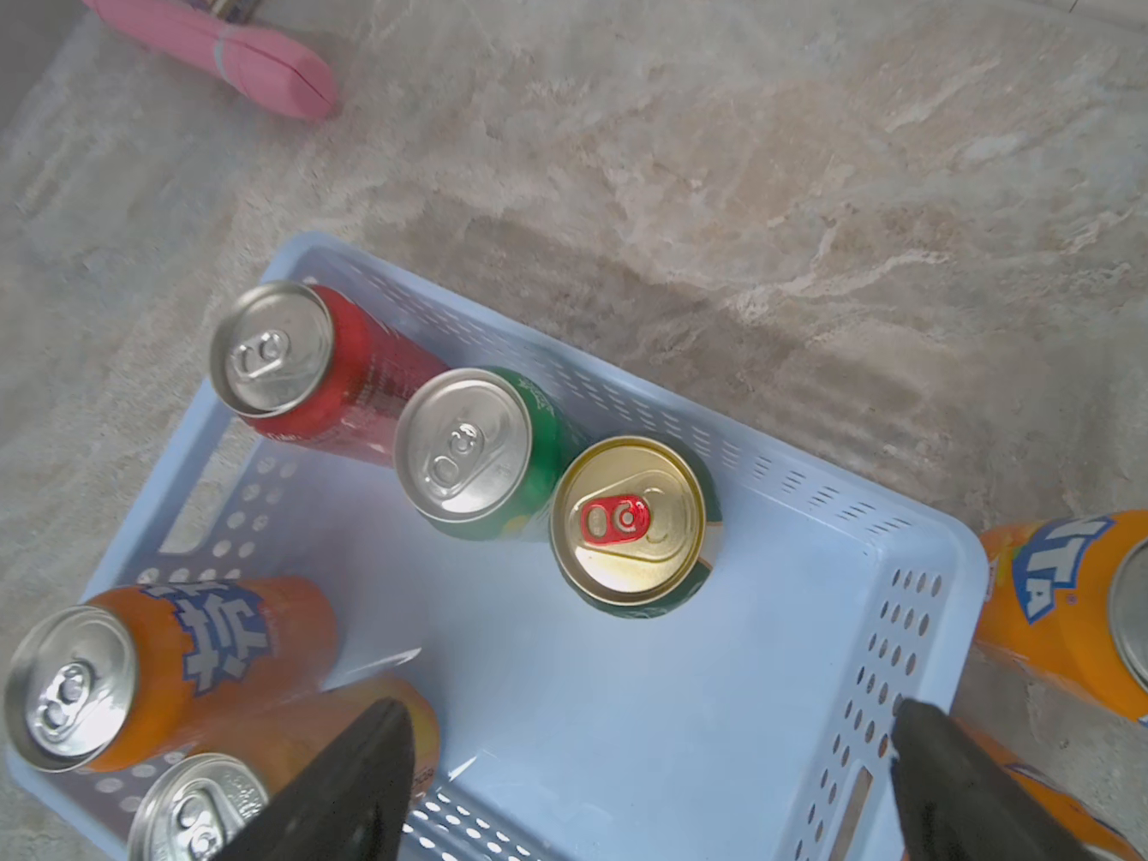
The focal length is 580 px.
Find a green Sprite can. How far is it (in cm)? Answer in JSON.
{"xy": [489, 444], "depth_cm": 21.8}
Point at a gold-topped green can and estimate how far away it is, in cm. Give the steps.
Position in the image: (637, 508)
Edges: (551, 526), (720, 526)
Size in pixels = 720 - 551 = 169 px
True size ≈ 6.1 cm
Distance from the camera = focal length × true size / size in pixels = 580 × 6.1 / 169 = 20.9 cm
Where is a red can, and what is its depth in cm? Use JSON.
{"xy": [318, 376], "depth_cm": 23.4}
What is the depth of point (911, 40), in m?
0.359
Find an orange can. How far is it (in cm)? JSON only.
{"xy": [146, 665], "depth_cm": 22.0}
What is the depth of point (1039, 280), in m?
0.315
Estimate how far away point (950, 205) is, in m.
0.332
